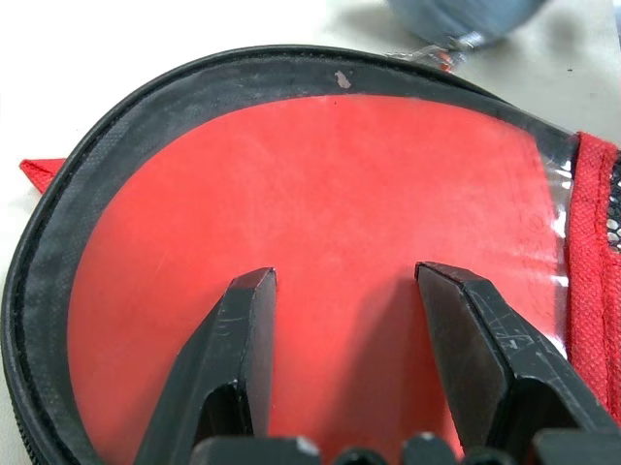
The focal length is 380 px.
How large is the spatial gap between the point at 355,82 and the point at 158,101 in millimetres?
74

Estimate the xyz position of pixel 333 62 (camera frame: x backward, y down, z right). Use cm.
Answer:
(-15.2, -6.9, 0.9)

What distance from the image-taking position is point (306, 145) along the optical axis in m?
0.13

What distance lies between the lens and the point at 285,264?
0.11 meters

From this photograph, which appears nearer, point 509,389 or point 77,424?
point 509,389

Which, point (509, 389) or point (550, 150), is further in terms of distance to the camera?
point (550, 150)

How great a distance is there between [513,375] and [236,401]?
0.147 ft

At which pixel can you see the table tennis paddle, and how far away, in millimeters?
[320, 242], 115 millimeters

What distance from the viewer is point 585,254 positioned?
112mm

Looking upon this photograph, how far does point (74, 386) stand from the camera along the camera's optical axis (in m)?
0.09

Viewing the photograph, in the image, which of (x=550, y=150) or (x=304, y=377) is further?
(x=550, y=150)

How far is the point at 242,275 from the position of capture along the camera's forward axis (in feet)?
0.33

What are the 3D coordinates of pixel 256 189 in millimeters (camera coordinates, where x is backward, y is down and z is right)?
(-123, -15, -17)

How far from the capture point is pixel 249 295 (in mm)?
83

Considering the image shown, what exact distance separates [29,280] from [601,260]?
0.16 meters

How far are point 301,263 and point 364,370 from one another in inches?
1.34

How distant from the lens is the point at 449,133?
0.455ft

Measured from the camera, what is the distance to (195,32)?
17.1 centimetres
